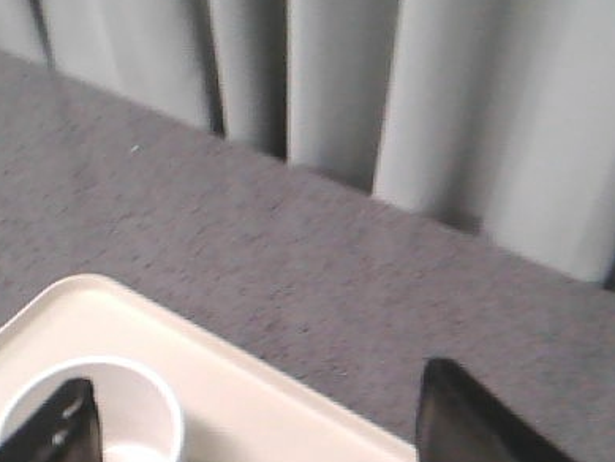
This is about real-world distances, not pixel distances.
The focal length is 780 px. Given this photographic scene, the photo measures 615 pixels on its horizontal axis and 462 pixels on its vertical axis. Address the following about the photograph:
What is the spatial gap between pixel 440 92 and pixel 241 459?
11.20 inches

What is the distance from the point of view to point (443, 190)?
630mm

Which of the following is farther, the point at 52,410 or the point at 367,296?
the point at 367,296

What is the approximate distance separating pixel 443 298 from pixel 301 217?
0.129 metres

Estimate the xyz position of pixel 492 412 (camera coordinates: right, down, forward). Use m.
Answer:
(0.022, 0.022, 0.098)

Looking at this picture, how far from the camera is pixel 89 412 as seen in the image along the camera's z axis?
0.327 ft

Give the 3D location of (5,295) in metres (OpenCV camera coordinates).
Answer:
(-0.220, 0.047, 0.555)

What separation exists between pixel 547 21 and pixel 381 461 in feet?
0.955

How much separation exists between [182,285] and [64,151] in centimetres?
19.3

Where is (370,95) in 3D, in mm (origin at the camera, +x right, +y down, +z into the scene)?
(51, -109, 630)

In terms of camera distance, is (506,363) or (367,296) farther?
(367,296)

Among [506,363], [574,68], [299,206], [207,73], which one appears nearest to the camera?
[574,68]

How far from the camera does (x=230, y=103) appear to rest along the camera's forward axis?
2.217ft

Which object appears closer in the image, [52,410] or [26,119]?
[52,410]

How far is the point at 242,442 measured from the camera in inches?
18.80

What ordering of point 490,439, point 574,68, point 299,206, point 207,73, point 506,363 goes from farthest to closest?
point 207,73 → point 299,206 → point 506,363 → point 574,68 → point 490,439

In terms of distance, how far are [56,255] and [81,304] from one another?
5.7 cm

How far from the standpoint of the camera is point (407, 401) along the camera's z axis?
0.506 m

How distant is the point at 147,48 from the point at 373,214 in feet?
0.810

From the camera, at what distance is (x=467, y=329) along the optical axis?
0.550 m

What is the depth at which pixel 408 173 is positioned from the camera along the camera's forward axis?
615 millimetres

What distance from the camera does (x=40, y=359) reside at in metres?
0.515

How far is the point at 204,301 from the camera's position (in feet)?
1.826
